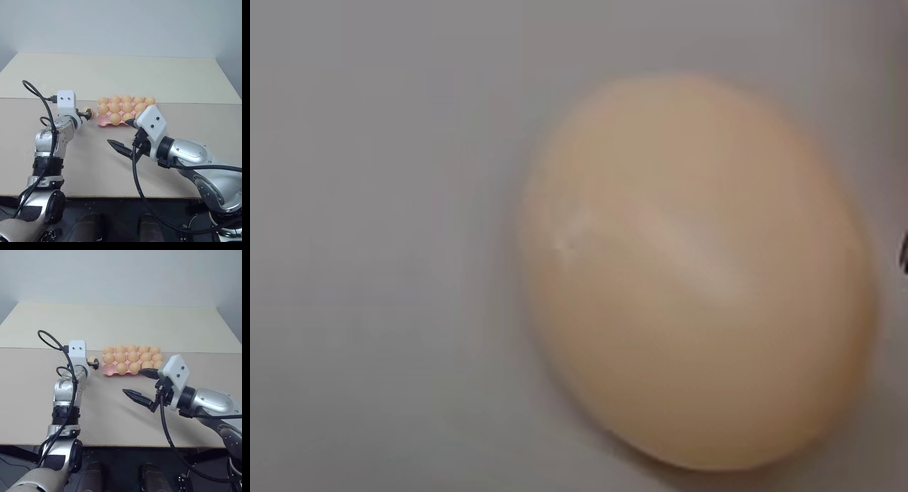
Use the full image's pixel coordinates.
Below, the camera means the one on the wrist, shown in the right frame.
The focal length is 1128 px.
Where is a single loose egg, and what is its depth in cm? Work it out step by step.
Pixel: (696, 270)
Endpoints: (604, 90), (788, 456)
Size in pixels = √((788 - 604)² + (456 - 90)²) = 410 px
Actual size ≈ 4.8 cm
Depth = focal length · actual size / size in pixels = 1128 · 4.8 / 410 = 13.2 cm
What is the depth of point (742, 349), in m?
0.122
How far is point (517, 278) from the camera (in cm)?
15.5
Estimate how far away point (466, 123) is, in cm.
17.1
